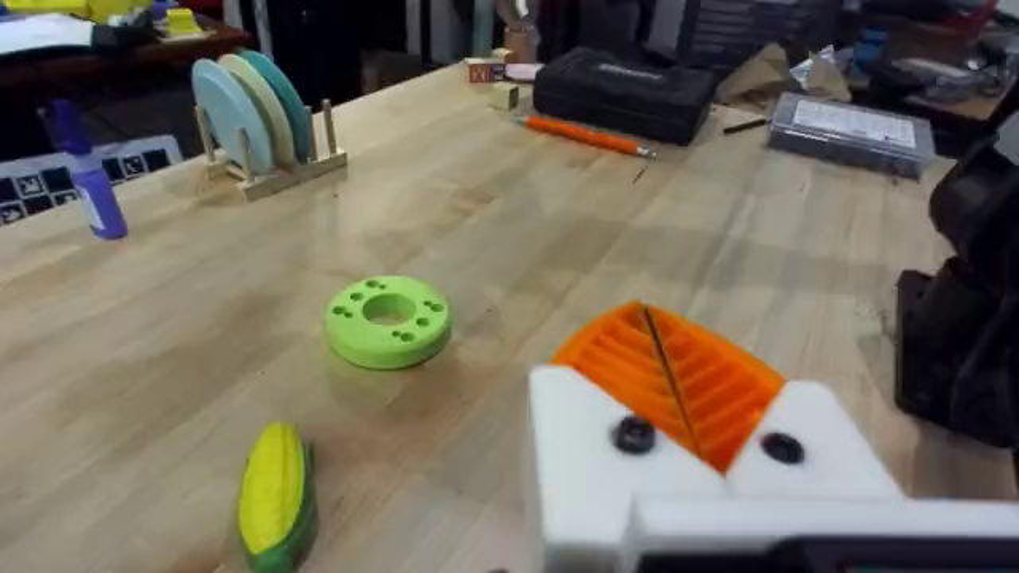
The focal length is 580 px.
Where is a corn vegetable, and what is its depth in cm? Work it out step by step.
Position in the image: (274, 489)
Edge pixels: (238, 497), (314, 497)
Size in the image = 314 − 238 = 76 px
Actual size ≈ 3.6 cm
Depth = focal length × actual size / size in the image = 580 × 3.6 / 76 = 27.5 cm
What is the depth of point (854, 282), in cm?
53.2
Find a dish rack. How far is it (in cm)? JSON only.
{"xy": [261, 110], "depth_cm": 54.2}
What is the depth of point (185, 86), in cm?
148.4
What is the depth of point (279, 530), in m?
0.270
